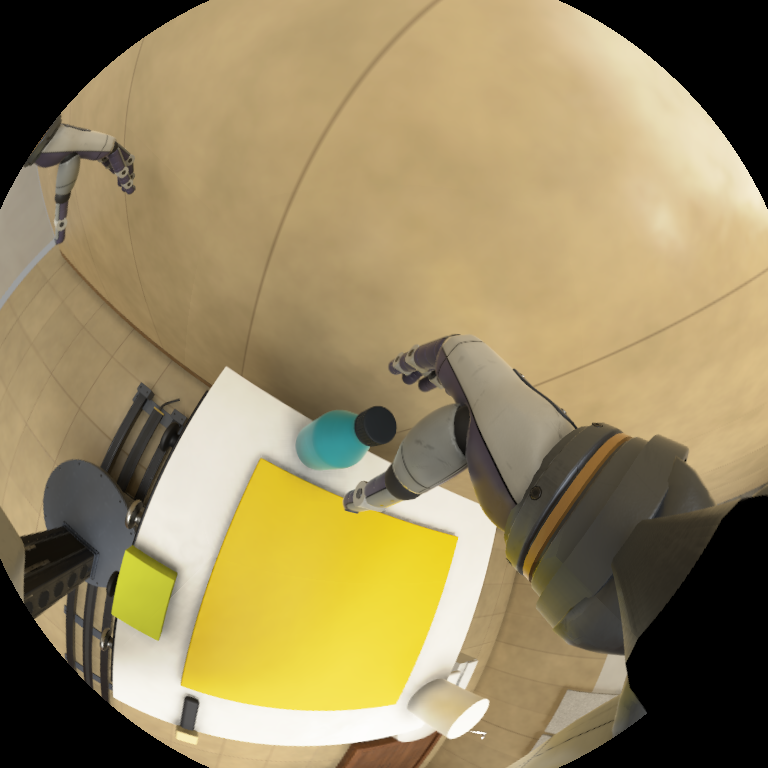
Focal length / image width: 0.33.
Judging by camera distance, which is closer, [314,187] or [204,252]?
[314,187]

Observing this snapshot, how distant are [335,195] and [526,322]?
280mm

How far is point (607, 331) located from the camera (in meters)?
0.24

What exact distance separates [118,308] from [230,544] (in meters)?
1.28

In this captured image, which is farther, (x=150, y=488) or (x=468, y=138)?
(x=150, y=488)

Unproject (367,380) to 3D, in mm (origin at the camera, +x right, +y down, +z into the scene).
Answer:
(-33, -7, 515)

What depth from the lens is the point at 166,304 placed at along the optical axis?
0.52 metres

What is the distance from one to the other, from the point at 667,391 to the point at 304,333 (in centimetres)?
69.2

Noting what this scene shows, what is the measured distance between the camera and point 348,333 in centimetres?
41.7

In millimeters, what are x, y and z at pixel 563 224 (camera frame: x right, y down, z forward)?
(180, -160, 174)

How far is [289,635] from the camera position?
0.19 metres

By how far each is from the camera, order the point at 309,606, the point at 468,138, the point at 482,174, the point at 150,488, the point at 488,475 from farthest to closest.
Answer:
the point at 150,488
the point at 309,606
the point at 482,174
the point at 468,138
the point at 488,475

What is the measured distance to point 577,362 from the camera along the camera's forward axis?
30.1 centimetres

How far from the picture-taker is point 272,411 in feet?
1.01

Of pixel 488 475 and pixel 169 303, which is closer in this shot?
pixel 488 475

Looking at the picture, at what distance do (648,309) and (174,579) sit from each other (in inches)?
25.16

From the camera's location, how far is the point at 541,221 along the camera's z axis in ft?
0.60

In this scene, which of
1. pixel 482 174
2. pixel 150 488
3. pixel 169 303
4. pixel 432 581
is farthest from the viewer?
pixel 150 488

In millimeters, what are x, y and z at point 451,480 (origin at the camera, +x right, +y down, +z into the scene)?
(257, 368, 899)

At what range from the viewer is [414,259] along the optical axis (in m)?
0.27

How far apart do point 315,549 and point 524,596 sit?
2.39 metres

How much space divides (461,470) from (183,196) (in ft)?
1.70

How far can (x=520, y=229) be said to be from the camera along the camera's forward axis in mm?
200
